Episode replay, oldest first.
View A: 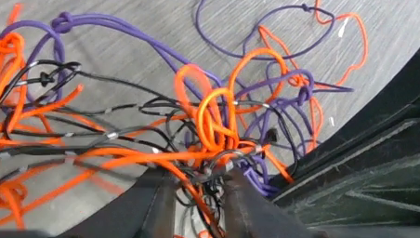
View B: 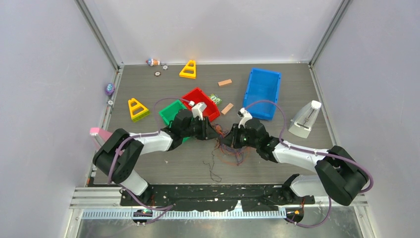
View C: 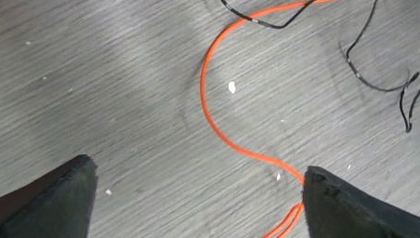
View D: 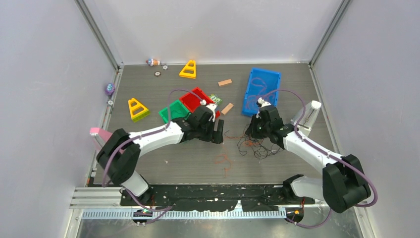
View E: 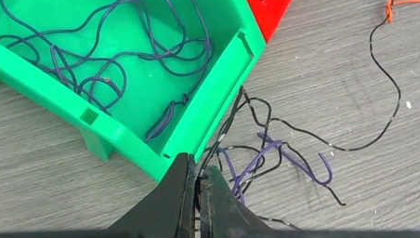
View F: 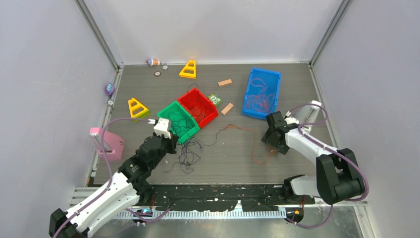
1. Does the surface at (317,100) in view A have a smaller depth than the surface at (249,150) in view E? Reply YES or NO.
NO
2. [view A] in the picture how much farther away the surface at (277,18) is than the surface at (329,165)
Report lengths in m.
0.143 m
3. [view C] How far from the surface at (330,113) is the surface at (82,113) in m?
0.137 m
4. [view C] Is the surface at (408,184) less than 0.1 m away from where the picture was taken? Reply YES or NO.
NO
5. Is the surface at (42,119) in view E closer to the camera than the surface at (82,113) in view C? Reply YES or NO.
NO
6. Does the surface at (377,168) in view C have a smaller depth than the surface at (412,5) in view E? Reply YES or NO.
YES
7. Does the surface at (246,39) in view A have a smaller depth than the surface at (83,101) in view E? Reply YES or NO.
NO
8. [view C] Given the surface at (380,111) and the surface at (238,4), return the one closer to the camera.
the surface at (238,4)
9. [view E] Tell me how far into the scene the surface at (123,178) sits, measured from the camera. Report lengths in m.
0.260 m
